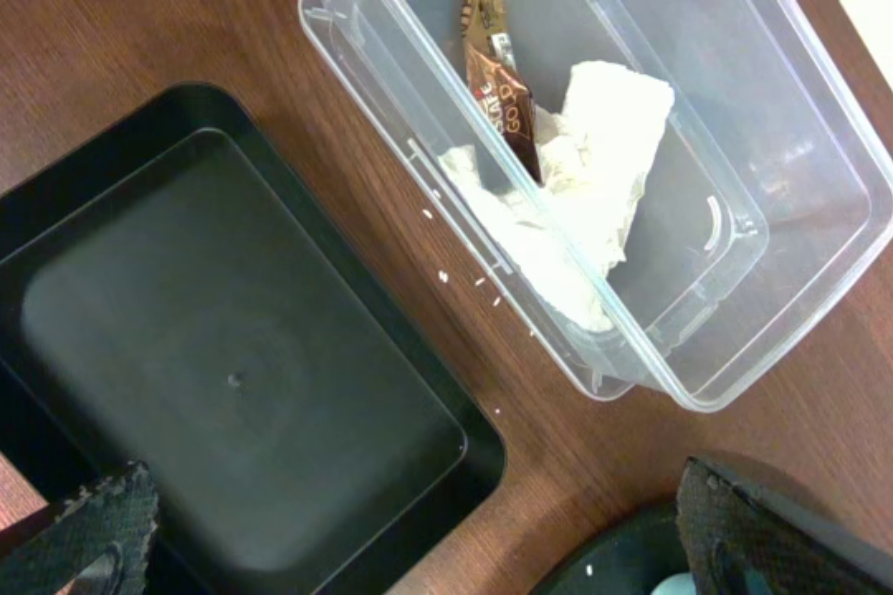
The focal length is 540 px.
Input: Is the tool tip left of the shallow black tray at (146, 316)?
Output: Nope
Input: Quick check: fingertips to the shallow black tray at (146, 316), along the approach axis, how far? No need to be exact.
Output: Around 19 cm to go.
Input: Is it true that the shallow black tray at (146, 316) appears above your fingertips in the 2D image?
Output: Yep.
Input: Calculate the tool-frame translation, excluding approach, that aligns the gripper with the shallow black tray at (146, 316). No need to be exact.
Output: It's 15 cm to the left and 7 cm down.
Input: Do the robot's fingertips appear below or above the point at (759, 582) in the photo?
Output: The robot's fingertips appear above the point at (759, 582) in the photo.
